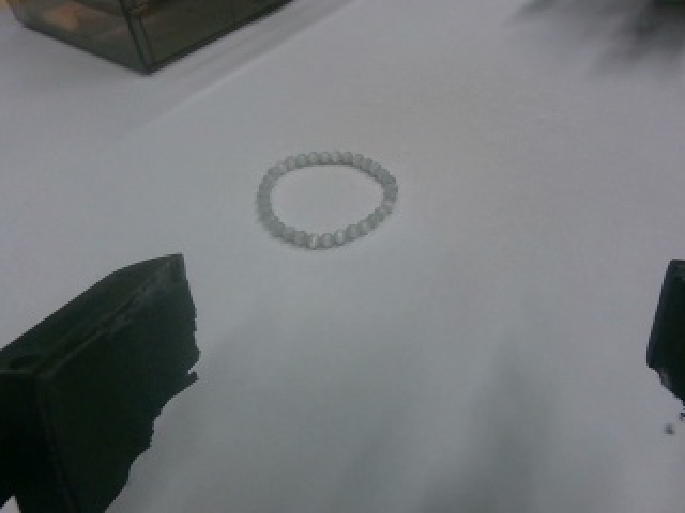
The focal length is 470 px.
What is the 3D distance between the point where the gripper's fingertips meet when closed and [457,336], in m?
0.064

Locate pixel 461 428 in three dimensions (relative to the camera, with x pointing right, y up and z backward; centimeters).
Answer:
(3.8, -5.5, -14.6)

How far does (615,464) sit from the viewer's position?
136 mm

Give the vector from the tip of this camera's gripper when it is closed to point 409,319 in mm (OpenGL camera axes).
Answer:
(7, -16, -61)

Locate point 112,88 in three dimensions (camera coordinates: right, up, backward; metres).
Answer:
(-0.138, 0.101, -0.289)

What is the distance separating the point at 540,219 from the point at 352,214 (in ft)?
0.283

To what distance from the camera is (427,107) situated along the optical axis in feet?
0.880

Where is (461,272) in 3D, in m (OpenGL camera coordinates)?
(0.049, -0.007, -0.187)

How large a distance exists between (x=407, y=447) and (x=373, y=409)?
0.016m

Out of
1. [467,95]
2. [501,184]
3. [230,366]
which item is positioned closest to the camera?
[230,366]

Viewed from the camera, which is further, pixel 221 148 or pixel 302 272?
pixel 221 148

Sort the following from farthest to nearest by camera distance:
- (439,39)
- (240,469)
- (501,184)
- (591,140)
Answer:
(439,39), (591,140), (501,184), (240,469)

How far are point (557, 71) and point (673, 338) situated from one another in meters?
0.271

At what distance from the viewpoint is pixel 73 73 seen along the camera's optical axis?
302 mm

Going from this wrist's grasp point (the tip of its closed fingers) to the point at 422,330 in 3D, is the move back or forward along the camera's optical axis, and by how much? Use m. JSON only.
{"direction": "forward", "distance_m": 0.058}

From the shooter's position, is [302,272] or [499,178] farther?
[499,178]

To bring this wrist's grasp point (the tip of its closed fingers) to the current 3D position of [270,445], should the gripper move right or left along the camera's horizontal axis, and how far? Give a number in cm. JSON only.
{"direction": "left", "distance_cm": 4.0}

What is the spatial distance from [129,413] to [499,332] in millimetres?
133

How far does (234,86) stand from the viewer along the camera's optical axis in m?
0.288

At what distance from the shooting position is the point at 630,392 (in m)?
0.151

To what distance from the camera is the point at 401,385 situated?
15.6 centimetres

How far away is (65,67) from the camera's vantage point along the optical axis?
0.308 meters

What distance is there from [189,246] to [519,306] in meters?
0.137

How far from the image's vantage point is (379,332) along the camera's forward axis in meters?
0.170

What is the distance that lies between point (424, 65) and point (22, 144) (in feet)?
0.775

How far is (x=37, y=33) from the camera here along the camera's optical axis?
340 mm

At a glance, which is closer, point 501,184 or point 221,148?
point 501,184
